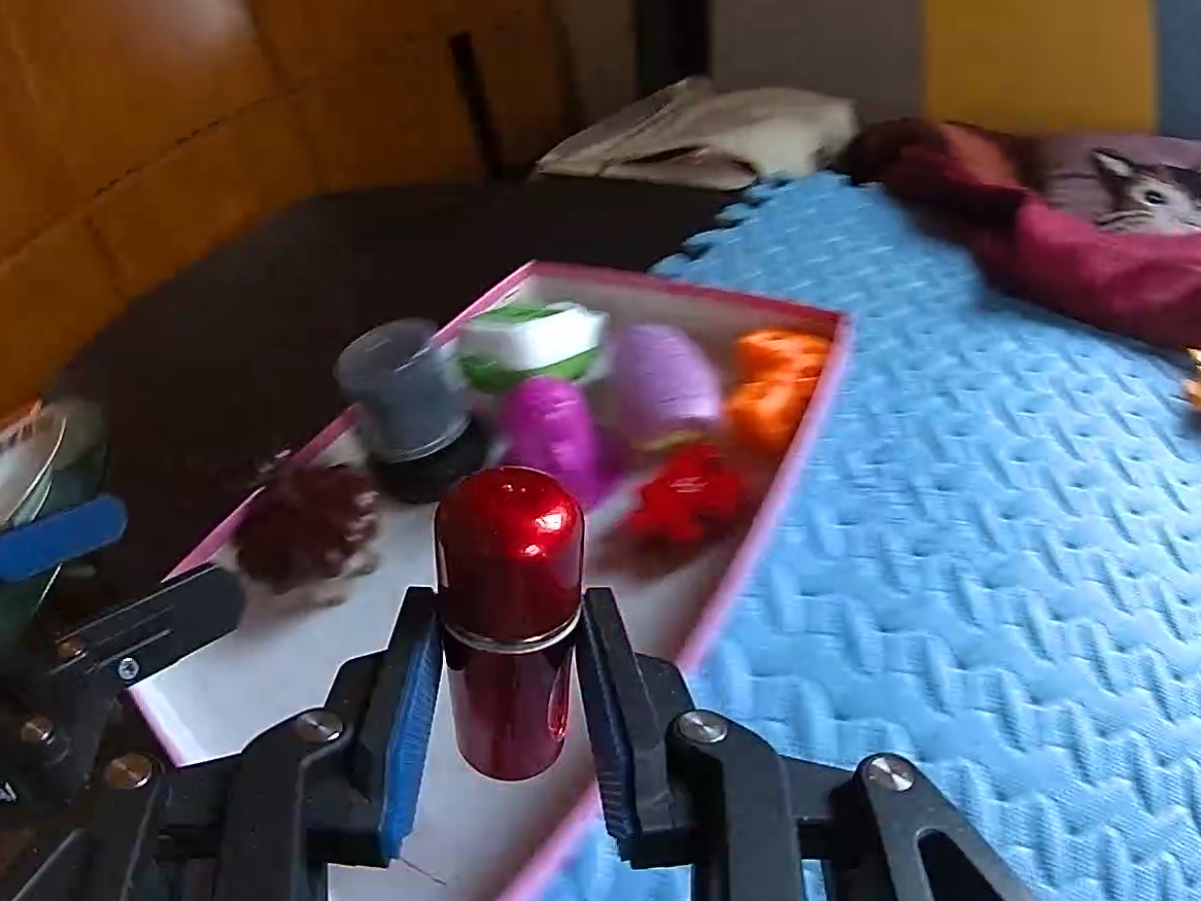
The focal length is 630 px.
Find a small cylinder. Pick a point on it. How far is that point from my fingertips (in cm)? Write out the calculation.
Where the fingertips would meet: at (511, 611), depth: about 12.9 cm
Small cylinder: at (507, 533), depth: about 10.0 cm
Forward = object depth - fingertip depth = 10.0 - 12.9 = -2.9 cm
Right of the fingertips: about -0.1 cm
Down from the fingertips: about -2.1 cm
Distance = sqrt(forward^2 + right^2 + down^2) = sqrt((-2.9)^2 + (-0.1)^2 + (-2.1)^2) = 3.6 cm
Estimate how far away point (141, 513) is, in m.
0.380
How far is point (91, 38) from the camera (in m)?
0.622
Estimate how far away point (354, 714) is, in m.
0.082
